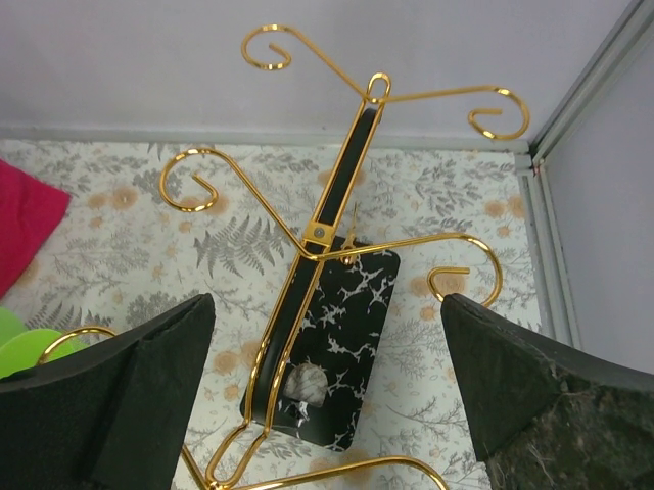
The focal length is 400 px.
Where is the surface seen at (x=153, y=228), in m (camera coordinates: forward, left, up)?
(0.599, 0.266, 0.032)

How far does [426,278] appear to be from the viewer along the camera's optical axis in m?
0.559

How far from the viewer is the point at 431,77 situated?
558 millimetres

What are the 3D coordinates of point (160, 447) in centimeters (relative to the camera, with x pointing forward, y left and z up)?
(10.2, 4.4, -5.1)

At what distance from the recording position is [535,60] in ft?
1.722

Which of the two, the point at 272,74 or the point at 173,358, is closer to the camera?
the point at 173,358

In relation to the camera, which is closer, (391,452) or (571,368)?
(571,368)

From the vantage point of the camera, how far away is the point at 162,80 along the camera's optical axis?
0.580 metres

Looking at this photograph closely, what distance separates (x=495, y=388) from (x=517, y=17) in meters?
0.516

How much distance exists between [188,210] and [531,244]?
20.33 inches

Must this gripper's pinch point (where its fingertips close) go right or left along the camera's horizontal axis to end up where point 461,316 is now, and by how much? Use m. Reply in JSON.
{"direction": "right", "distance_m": 0.043}

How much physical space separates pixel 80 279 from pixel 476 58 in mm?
628

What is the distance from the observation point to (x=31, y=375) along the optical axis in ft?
0.245

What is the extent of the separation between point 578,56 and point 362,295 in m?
0.423

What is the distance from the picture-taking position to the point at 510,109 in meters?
0.611

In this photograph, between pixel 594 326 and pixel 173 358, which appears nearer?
pixel 173 358

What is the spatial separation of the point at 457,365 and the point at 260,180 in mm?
540

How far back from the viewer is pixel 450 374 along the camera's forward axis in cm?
50.8

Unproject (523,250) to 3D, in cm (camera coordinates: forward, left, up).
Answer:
(57.4, -27.9, -0.1)

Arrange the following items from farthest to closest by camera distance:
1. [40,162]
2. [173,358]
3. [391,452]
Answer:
[40,162] → [391,452] → [173,358]

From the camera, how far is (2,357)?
36.3 cm

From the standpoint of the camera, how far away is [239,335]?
53.2 centimetres

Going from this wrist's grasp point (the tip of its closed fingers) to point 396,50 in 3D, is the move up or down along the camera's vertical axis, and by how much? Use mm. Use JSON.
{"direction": "up", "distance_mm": 279}

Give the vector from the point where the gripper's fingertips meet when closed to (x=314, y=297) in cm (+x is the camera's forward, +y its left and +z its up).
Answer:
(38.1, 2.1, -4.5)

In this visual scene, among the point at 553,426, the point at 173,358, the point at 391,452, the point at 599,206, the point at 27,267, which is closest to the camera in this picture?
the point at 553,426

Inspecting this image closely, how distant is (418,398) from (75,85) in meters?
0.665

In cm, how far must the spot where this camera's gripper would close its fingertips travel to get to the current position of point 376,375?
39.0
